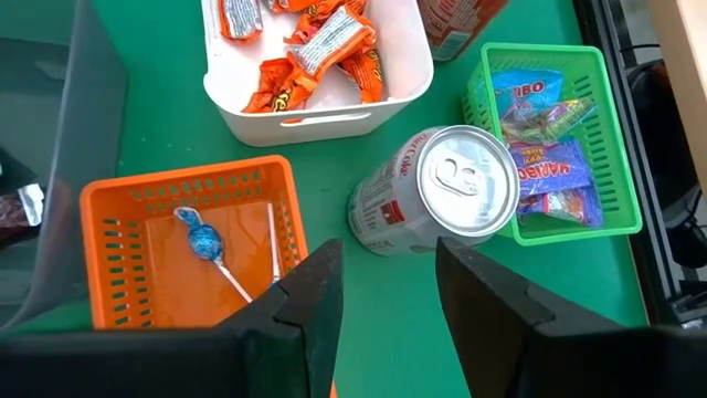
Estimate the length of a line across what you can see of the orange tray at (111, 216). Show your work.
Physical size ≈ 11.3 cm
Edge pixels: (85, 263), (302, 232)
Size in the image = √((302 - 85)² + (263 - 232)²) = 219 px
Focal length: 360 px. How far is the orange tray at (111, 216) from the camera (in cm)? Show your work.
Depth = focal length · physical size / size in the image = 360 · 11.3 / 219 = 18.6 cm
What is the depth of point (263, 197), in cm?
25.8
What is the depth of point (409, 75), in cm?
24.5
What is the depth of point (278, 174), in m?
0.222
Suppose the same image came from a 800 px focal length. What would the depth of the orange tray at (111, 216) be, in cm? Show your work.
Depth = focal length · physical size / size in the image = 800 · 11.3 / 219 = 41.3 cm
